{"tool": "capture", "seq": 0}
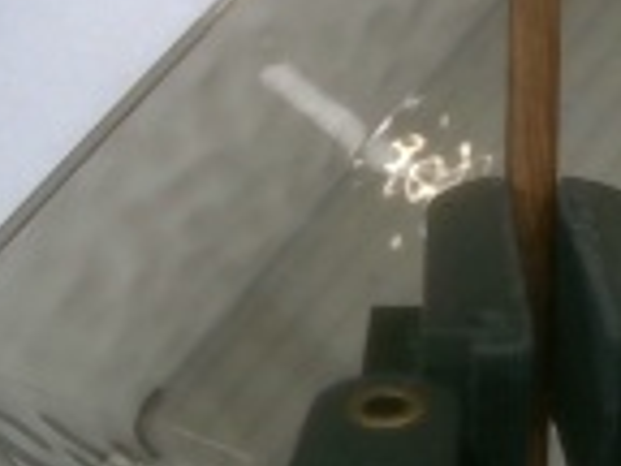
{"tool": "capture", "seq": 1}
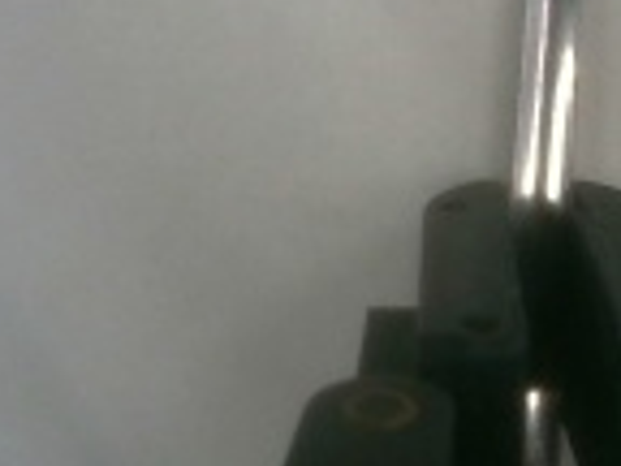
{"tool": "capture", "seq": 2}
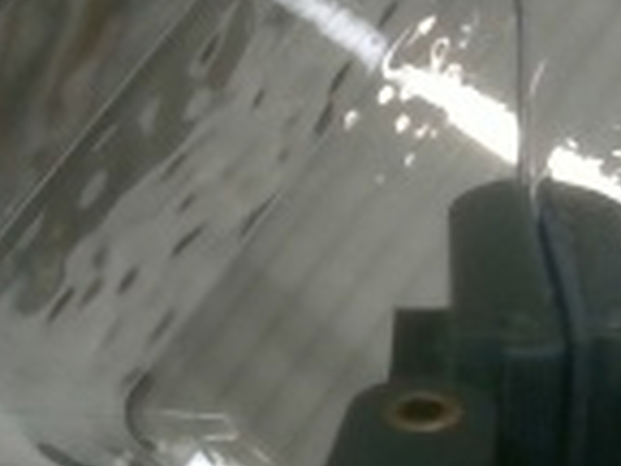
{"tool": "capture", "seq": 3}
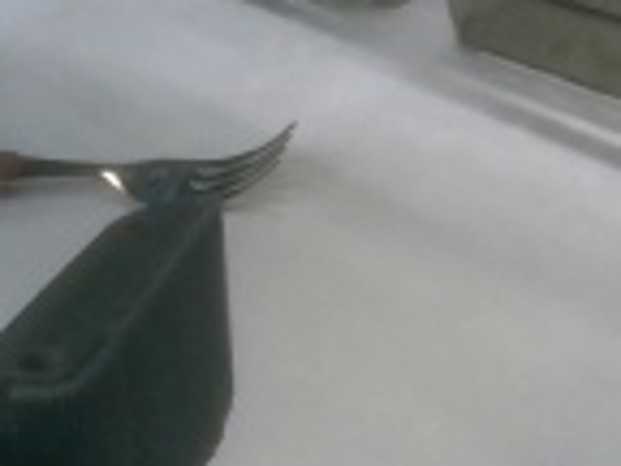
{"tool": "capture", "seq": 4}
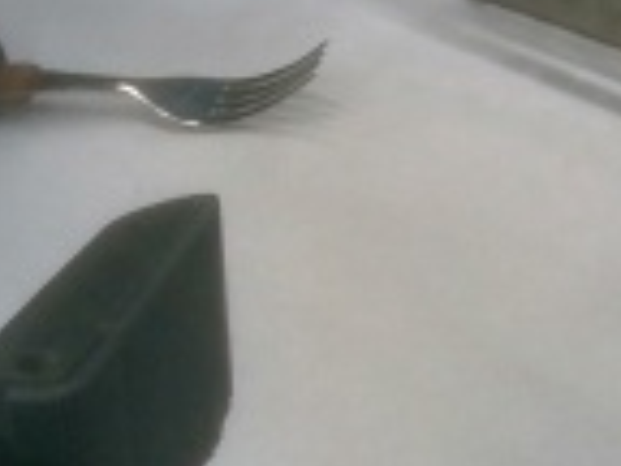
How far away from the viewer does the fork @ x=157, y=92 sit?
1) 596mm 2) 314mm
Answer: 2
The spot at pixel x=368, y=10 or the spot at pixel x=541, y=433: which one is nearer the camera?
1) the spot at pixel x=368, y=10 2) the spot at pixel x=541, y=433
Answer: 2
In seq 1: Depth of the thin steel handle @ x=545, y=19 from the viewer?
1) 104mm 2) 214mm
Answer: 1
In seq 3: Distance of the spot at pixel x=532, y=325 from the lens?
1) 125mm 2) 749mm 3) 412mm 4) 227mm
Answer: 4
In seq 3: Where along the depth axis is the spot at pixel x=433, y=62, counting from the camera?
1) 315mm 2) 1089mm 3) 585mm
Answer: 1
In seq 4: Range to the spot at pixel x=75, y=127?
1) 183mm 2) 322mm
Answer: 2
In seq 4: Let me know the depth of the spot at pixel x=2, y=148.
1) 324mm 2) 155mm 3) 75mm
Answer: 1
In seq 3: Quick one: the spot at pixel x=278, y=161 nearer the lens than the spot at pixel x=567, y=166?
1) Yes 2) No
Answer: 2
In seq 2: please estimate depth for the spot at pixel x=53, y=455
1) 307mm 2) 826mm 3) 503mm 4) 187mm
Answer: 4
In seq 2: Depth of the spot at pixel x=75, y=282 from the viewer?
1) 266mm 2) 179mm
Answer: 2
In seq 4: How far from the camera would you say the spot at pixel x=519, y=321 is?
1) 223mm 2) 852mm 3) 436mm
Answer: 1
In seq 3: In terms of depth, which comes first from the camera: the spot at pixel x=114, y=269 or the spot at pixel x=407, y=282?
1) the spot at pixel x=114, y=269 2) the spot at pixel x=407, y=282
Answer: 1
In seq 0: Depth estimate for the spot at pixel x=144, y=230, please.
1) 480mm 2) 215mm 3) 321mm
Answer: 2
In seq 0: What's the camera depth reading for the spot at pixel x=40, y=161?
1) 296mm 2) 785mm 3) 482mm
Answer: 1
